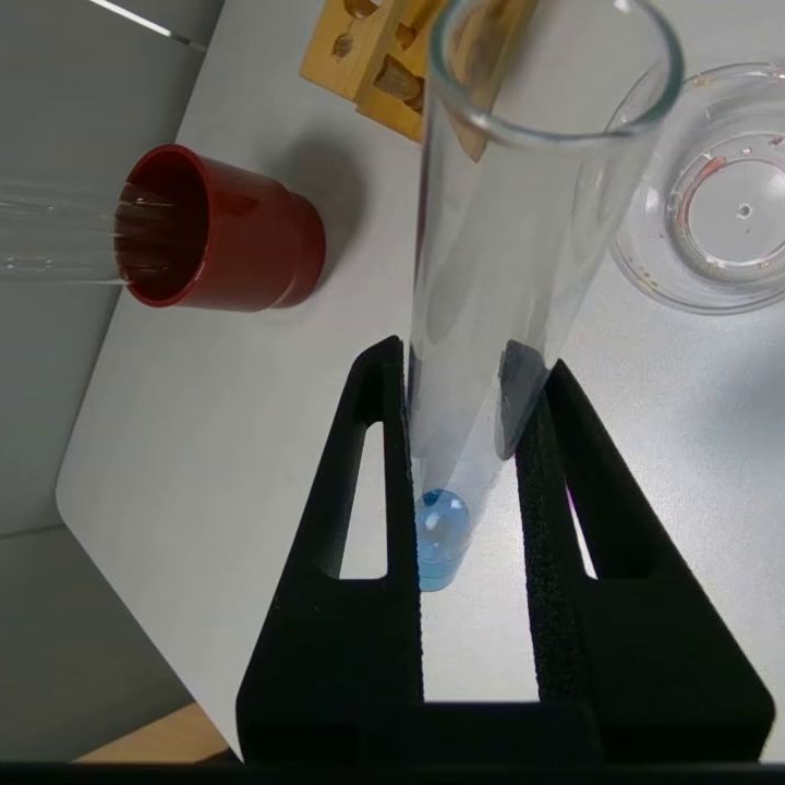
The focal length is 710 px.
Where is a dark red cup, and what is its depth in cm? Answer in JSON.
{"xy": [241, 243], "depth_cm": 35.1}
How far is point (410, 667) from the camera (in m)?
0.07
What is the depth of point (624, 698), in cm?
6.8
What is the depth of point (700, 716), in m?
0.07
